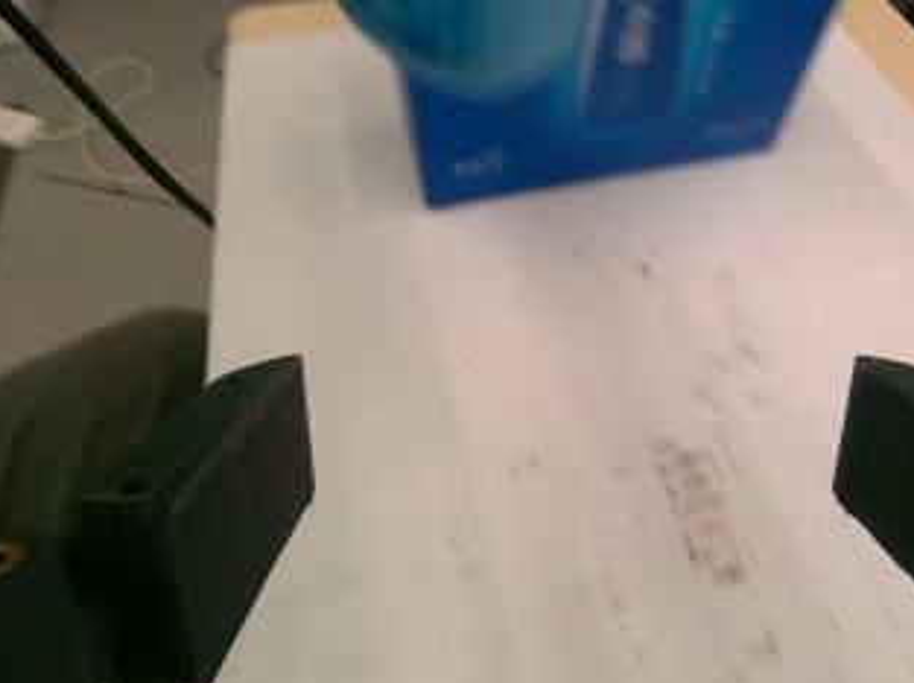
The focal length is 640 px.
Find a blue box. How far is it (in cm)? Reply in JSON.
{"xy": [670, 86], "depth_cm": 37.4}
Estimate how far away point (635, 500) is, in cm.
30.8
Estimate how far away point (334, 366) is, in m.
0.350
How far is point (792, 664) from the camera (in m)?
0.270
